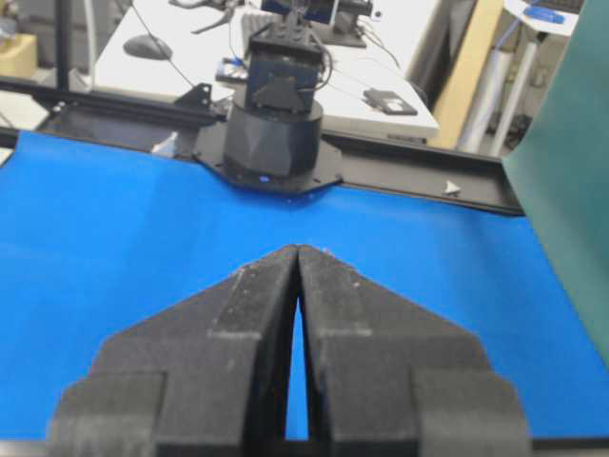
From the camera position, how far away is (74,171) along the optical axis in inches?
29.08

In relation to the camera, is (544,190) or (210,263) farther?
(544,190)

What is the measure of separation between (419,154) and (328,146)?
0.502 ft

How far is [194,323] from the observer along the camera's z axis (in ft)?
0.315

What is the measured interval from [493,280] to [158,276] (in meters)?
0.372

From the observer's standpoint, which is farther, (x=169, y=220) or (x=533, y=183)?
(x=533, y=183)

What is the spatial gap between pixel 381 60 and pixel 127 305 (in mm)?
1099

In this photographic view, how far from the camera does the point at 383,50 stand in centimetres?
155.3

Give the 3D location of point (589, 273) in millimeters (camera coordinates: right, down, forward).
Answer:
(318, 42, 681)

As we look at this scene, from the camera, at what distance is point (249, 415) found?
78 mm

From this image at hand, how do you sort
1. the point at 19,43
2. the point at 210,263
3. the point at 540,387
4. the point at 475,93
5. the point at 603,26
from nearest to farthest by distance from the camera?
the point at 540,387, the point at 210,263, the point at 603,26, the point at 475,93, the point at 19,43

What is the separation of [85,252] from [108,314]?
95 mm

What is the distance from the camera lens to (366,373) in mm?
81

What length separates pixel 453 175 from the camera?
2.992ft

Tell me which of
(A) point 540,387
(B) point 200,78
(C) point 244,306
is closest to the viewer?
(C) point 244,306

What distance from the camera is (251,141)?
2.541 ft

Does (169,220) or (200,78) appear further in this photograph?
(200,78)

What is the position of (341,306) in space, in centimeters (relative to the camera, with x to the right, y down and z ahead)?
(0.7, 1.2, 10.7)

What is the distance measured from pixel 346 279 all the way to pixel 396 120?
1.095 metres

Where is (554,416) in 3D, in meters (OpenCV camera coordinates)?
(0.224, 0.159, 0.545)

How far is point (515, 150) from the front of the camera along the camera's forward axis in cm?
94.7

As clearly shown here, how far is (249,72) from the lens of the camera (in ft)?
2.505

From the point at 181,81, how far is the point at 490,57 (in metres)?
1.639
